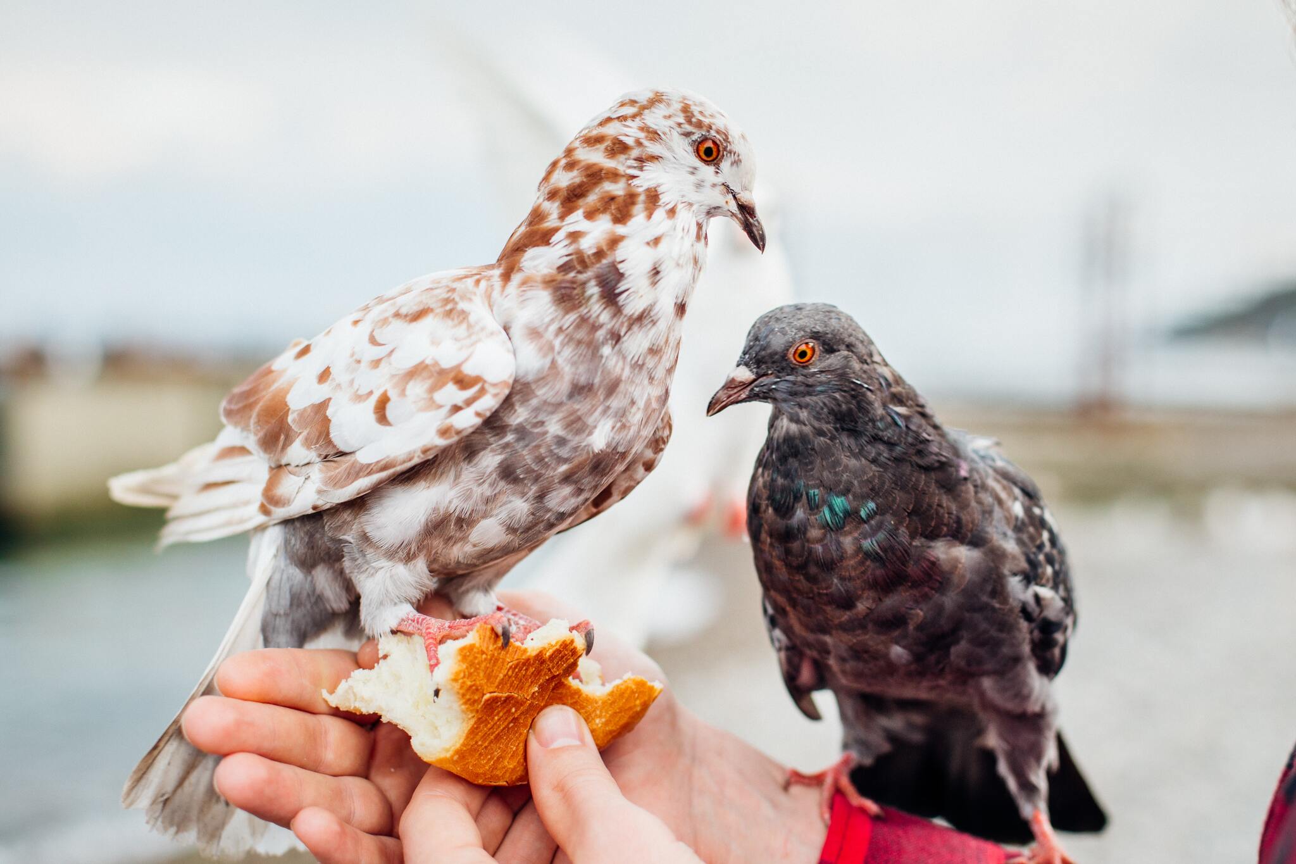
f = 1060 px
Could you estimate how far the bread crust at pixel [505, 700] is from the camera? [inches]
10.8 inches from the camera.

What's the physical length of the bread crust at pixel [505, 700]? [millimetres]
Around 87 millimetres long.

